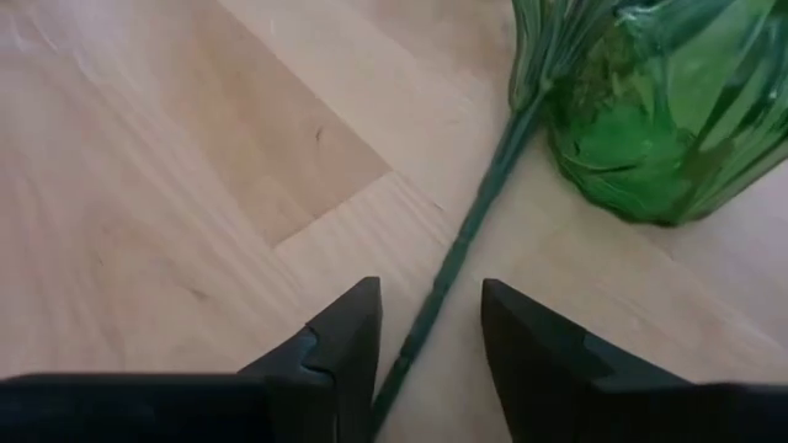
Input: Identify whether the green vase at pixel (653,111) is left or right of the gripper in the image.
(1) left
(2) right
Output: 2
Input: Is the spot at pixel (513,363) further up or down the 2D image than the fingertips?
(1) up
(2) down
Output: 2
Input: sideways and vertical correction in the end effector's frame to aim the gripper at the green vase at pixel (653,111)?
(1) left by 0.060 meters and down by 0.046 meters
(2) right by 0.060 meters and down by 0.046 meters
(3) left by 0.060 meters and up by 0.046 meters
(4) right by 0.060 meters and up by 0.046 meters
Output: 4
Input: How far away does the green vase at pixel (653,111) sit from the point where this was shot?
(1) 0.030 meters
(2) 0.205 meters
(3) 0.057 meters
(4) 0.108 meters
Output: 4
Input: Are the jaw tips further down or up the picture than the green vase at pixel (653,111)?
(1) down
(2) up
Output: 1
